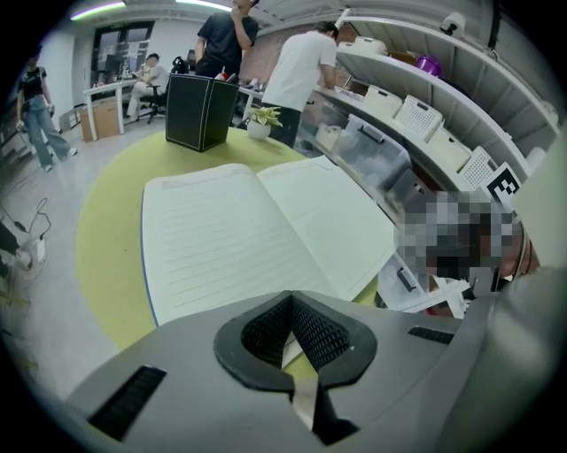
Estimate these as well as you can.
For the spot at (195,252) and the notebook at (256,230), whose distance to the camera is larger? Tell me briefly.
Probably the notebook at (256,230).

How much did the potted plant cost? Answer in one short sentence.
I can't tell the plant's price from the photo.

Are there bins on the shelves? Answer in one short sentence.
Yes, there are bins on the shelves.

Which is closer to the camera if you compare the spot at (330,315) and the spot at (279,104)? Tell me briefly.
The spot at (330,315) sits closer.

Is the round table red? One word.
No

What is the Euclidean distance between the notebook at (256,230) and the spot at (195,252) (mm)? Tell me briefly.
About 59 mm.

